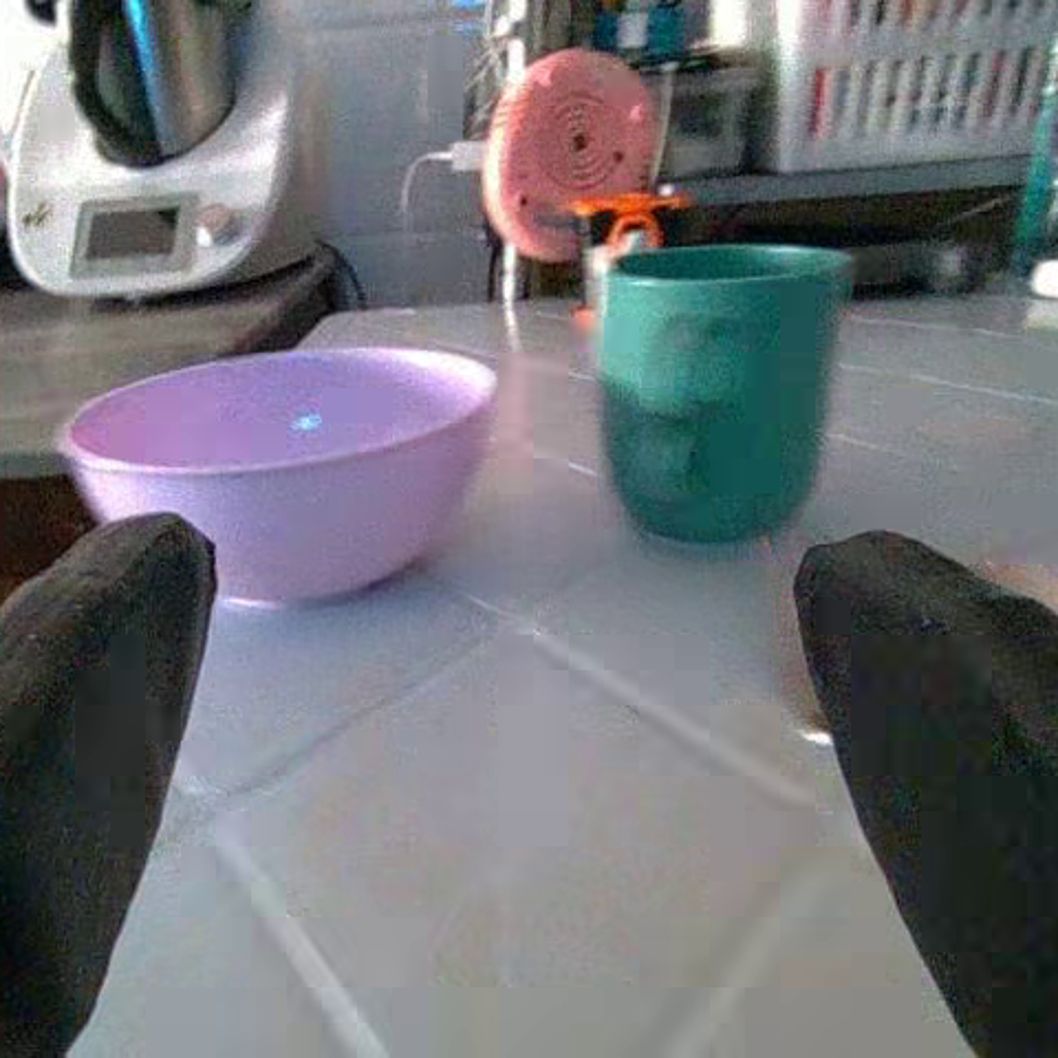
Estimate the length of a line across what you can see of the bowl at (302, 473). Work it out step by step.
Physical size ≈ 12.7 cm
Opposite edges: (94, 508), (485, 443)
Size in the image = √((485 − 94)² + (508 − 443)²) = 396 px
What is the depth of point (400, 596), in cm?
29.6
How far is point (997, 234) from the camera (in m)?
0.716
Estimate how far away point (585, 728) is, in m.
0.225
